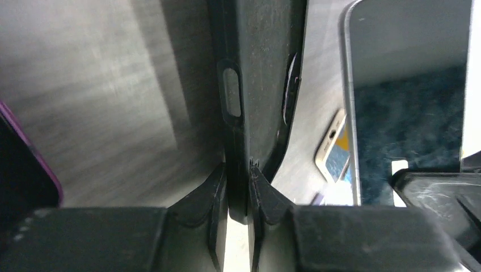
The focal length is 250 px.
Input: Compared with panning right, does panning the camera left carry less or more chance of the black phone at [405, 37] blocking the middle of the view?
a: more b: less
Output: b
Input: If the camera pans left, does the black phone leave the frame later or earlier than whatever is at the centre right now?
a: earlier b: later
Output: a
